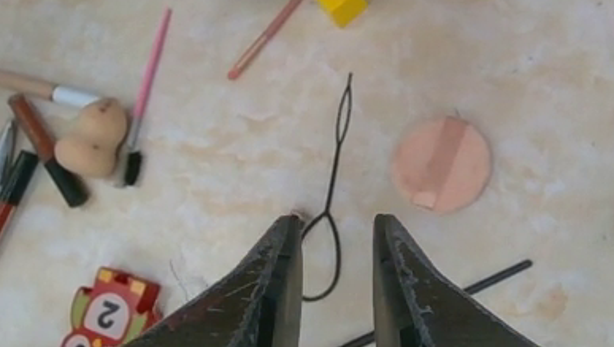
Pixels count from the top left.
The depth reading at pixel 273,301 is 4.0 in.
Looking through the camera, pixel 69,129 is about 19.8 in away.
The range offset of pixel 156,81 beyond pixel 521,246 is 4.1 in.
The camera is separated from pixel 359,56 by 17.6 in.
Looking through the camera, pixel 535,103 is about 15.9 in away.
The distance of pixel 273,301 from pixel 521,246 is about 12.4 in.
